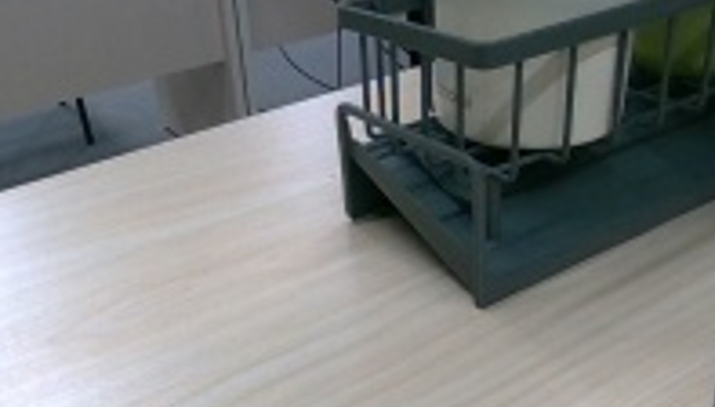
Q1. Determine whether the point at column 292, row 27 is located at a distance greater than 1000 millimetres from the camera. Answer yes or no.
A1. yes

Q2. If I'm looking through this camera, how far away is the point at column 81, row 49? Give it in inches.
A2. approx. 60.1 inches

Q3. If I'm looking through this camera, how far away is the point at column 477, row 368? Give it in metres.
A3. approx. 0.280 metres

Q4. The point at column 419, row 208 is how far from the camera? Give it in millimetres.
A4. approx. 327 millimetres

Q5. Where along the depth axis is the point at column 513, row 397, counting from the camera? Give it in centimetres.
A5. approx. 26.6 centimetres

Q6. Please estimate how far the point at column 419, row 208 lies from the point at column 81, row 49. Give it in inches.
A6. approx. 53.8 inches

